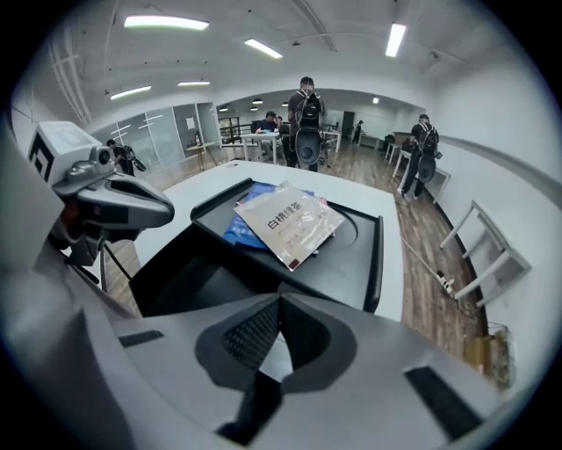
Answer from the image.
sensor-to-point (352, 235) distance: 15cm.
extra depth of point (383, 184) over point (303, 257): 223cm.
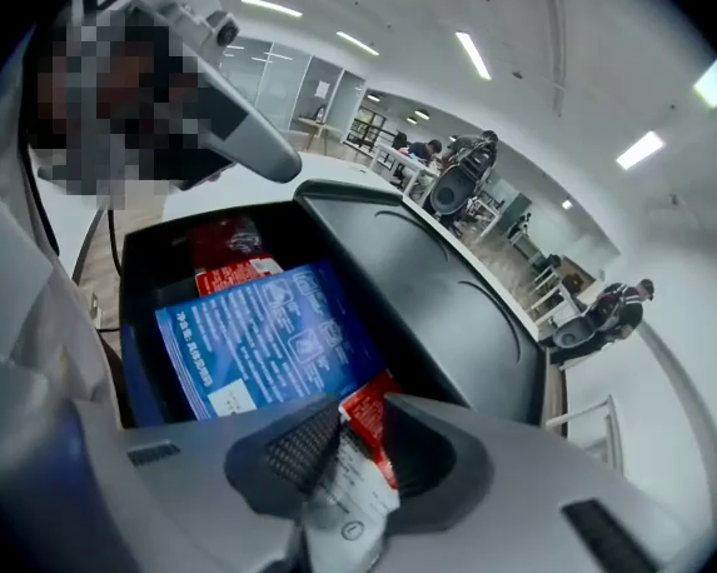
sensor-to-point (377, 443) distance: 9cm.
